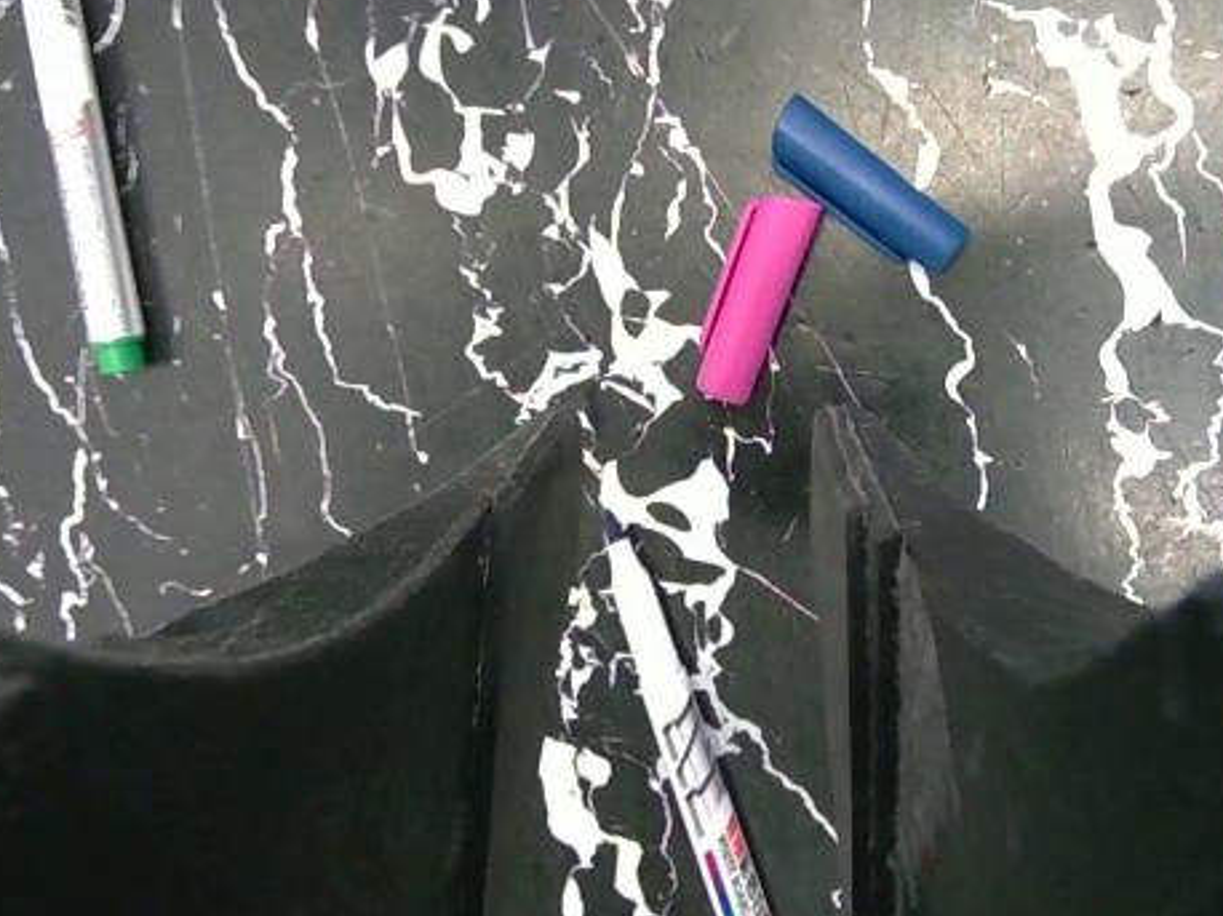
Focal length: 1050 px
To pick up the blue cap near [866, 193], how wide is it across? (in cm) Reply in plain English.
Edge to edge, the blue cap near [866, 193] spans 1.4cm.
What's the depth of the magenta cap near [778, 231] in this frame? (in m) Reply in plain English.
Relative to the camera, the magenta cap near [778, 231] sits at a depth of 0.198m.
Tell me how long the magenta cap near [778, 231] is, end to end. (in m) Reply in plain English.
Based on the photo, the length of the magenta cap near [778, 231] is estimated at 0.041m.
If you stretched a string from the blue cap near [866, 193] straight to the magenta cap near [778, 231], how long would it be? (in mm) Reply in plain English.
In the real scene, the blue cap near [866, 193] and the magenta cap near [778, 231] are separated by 18mm, point to point.
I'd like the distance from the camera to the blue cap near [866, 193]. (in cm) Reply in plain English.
The camera is separated from the blue cap near [866, 193] by 19.5cm.
